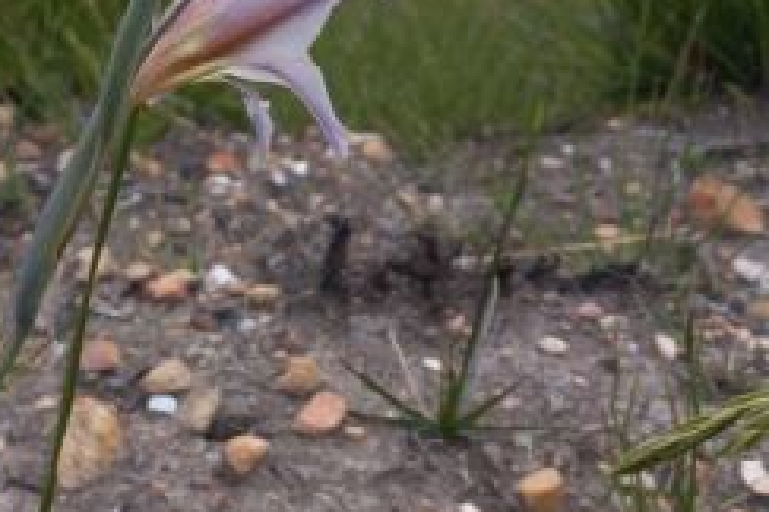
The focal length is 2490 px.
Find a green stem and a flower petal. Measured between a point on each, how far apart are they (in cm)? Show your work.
Green stem: pixel (45, 497), depth ≈ 52.0 cm
Flower petal: pixel (305, 90), depth ≈ 48.4 cm
Difference across the image ≈ 9.7 cm
Depth difference = 52.0 − 48.4 = 3.6 cm
Distance = √(difference across the image² + depth difference²) = √(9.7² + 3.6²) = 10.3 cm
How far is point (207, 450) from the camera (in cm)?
74.3
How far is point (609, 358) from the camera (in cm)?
77.7
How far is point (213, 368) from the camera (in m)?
0.79
